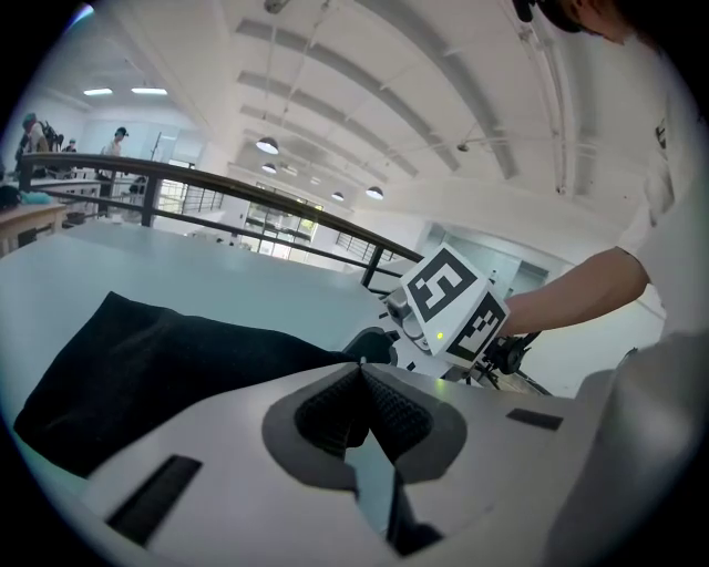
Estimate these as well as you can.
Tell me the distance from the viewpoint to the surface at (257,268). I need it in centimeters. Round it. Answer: ~52cm
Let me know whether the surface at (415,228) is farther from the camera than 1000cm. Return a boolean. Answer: false
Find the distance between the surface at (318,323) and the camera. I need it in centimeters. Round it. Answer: ~38cm
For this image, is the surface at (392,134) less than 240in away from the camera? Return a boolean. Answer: true
